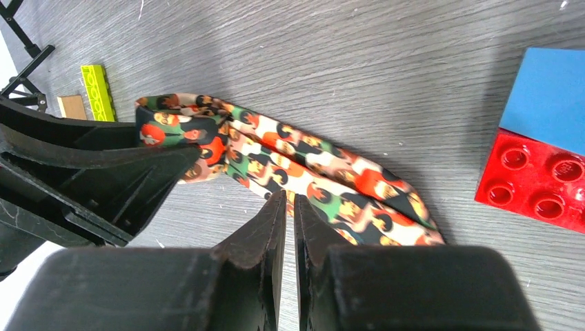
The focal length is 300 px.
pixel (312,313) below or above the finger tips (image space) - Below
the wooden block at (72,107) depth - 0.40 meters
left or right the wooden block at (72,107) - Left
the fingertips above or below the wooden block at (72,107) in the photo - Below
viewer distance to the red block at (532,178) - 0.12 meters
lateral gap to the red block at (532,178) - 0.10 meters right
